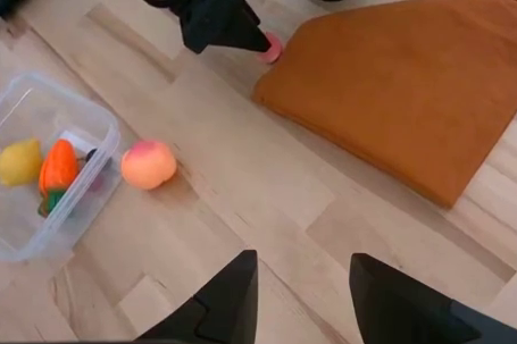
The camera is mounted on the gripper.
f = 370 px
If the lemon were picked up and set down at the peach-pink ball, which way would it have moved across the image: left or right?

right

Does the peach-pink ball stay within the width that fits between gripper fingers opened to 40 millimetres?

No

